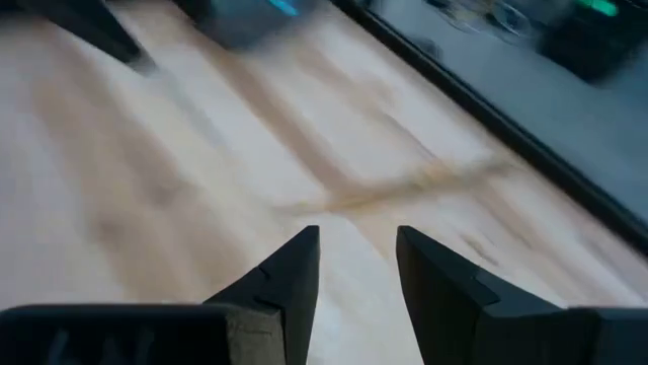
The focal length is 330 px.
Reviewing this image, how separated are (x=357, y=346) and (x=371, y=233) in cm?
9.4

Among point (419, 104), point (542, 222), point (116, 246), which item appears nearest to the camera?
point (116, 246)

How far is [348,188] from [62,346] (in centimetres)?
28.8

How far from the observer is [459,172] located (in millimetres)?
354

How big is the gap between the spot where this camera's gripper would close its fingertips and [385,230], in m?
0.196

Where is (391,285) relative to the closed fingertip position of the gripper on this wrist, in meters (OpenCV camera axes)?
(0.040, 0.066, 0.163)

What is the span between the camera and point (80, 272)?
238 mm

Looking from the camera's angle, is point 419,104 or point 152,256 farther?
point 419,104

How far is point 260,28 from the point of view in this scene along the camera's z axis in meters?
0.380

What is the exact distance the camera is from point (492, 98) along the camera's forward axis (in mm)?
421

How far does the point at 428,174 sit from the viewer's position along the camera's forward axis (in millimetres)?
345

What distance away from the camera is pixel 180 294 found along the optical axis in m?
0.241

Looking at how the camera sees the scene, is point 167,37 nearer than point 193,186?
No

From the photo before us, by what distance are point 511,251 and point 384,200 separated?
12.9 cm

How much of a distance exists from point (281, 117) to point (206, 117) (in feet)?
0.257

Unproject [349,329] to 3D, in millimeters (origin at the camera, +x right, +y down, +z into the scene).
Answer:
(15, 110, 247)

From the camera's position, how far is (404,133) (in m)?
0.375

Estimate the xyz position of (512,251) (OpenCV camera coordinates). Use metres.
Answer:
(0.173, 0.065, 0.309)

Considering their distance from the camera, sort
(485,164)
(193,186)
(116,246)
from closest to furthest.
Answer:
1. (116,246)
2. (193,186)
3. (485,164)

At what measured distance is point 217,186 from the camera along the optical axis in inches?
11.70

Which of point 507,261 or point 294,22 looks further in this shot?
point 294,22

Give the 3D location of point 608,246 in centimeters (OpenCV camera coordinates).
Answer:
(28.2, 6.5, 33.0)

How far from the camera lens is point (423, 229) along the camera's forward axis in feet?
1.008

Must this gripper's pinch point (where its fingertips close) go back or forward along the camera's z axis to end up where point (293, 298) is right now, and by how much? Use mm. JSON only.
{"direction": "back", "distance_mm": 44}

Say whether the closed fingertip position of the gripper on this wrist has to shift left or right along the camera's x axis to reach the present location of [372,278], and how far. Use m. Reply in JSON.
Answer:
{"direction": "right", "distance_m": 0.024}

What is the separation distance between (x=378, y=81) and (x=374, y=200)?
0.179 m

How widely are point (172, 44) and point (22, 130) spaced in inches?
7.06
